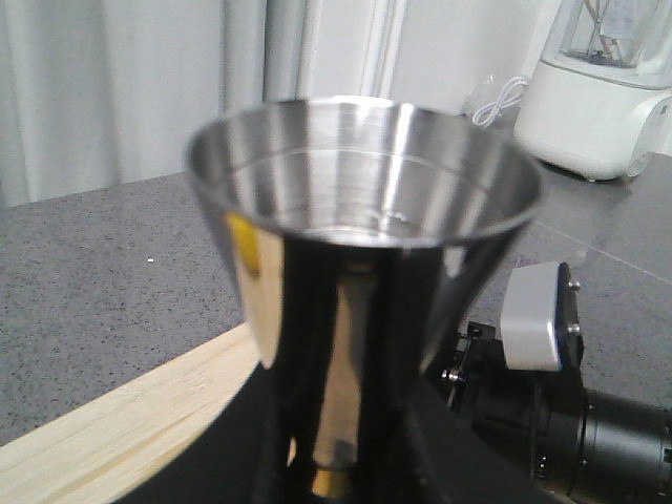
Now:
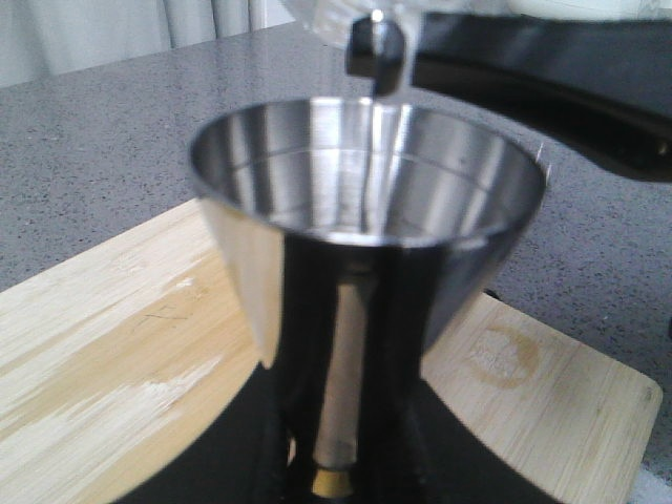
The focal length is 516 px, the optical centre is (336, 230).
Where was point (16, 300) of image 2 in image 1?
[111, 406]
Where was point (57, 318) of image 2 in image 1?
[144, 425]
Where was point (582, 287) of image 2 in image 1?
hidden
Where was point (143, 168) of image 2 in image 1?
[201, 283]
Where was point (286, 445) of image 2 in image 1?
on the gripper
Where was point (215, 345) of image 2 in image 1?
hidden
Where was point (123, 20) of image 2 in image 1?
[188, 141]
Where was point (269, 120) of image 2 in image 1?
moved
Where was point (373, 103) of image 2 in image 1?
moved
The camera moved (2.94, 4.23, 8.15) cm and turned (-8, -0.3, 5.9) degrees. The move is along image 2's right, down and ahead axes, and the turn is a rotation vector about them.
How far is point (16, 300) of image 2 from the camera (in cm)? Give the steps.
Match in image 1: (111, 406)
Lens distortion: small
Corrected for the turn = (111, 406) rotated by (8, 0.3, -5.9) degrees = (138, 349)
Shift in x = 138 - 16 = 122 px
Pixels from centre = 138 - 336 = -198 px
Depth = (focal length × move right - pixels from centre × move ahead) / shift = (516 × 2.94 - (-198) × 8.15) / 122 = (1517.04 - (-1613.7)) / 122 = 3130.74 / 122 = 25.7 cm
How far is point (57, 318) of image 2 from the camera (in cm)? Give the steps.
Match in image 1: (144, 425)
Lens distortion: small
Corrected for the turn = (144, 425) rotated by (8, 0.3, -5.9) degrees = (172, 364)
Shift in x = 172 - 57 = 115 px
Pixels from centre = 172 - 336 = -164 px
Depth = (focal length × move right - pixels from centre × move ahead) / shift = (516 × 2.94 - (-164) × 8.15) / 115 = (1517.04 - (-1336.6)) / 115 = 2853.64 / 115 = 24.8 cm
